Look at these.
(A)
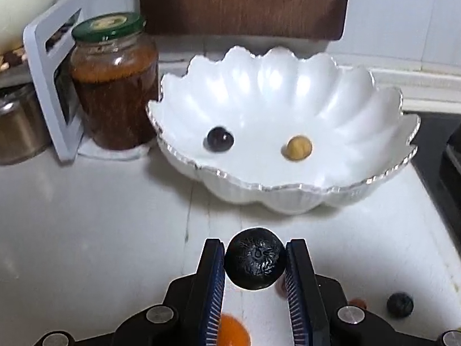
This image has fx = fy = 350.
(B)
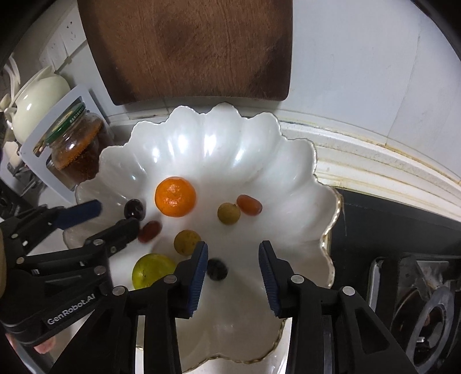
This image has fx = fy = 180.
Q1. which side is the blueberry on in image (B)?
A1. left

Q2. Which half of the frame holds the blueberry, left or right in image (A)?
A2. right

